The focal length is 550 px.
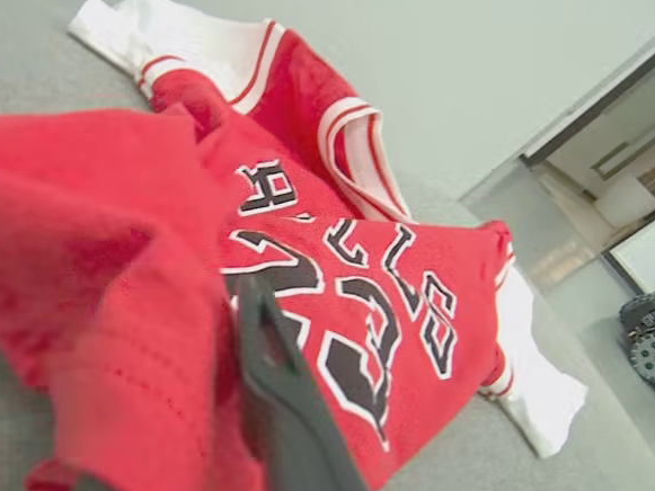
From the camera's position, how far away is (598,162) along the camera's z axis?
4.637m

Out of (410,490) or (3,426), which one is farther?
(410,490)

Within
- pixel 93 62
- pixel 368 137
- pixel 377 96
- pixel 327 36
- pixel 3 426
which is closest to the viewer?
pixel 3 426

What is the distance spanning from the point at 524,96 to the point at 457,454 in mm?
873

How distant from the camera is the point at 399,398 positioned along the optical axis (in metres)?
0.221

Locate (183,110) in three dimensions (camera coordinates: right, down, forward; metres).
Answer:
(-0.069, -0.066, 0.262)

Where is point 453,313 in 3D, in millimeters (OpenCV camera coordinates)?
(63, 35, 299)

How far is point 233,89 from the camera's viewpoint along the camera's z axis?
0.315 metres

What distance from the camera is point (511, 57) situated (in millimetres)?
937

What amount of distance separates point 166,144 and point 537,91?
97.8 cm

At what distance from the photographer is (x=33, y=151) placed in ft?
0.420

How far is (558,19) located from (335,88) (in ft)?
2.378

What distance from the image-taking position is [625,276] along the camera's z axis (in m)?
3.872

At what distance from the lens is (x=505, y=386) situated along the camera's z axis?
0.327m

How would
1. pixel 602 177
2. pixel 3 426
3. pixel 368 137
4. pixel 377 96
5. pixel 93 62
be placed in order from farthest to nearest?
pixel 602 177, pixel 377 96, pixel 368 137, pixel 93 62, pixel 3 426

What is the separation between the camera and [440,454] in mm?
259

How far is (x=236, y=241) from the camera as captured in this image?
0.683 feet

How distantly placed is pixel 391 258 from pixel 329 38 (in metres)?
0.559

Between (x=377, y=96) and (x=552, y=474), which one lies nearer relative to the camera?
(x=552, y=474)

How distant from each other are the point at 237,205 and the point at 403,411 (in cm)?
10.7

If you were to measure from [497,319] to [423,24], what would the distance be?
0.586 meters

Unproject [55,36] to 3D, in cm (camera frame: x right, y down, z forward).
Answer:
(-13.6, -10.7, 25.9)

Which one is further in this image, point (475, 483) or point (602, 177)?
point (602, 177)
